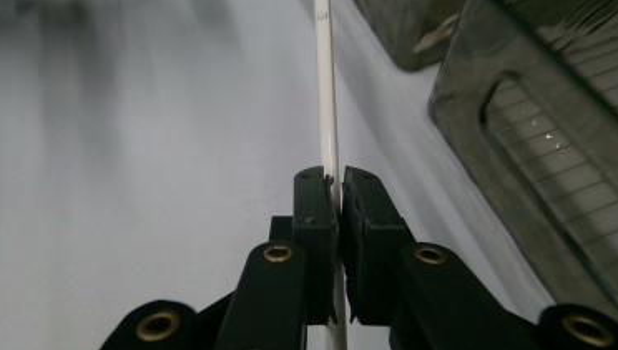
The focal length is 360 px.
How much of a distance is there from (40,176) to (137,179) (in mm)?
57

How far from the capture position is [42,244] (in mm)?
172

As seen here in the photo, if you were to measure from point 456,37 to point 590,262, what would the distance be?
0.304 feet

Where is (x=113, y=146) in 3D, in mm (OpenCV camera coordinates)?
(-108, -16, 195)

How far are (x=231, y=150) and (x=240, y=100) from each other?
3.3cm

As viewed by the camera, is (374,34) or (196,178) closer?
(196,178)

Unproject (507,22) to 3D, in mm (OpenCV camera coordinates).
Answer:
(63, -48, 115)

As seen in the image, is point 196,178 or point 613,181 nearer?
point 613,181

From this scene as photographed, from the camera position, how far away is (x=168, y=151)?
0.626 feet

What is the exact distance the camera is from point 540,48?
0.11 metres

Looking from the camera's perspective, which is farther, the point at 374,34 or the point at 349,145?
the point at 374,34

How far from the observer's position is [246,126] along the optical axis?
19.4cm

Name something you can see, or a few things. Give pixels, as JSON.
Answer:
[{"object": "thin white stick", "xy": [326, 77]}]

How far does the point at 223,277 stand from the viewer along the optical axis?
0.16 m

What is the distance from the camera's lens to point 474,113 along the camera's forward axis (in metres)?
0.15

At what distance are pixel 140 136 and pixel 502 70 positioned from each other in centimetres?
17.6

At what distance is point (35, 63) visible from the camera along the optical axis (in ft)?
0.75

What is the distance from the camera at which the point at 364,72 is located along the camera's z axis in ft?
0.67
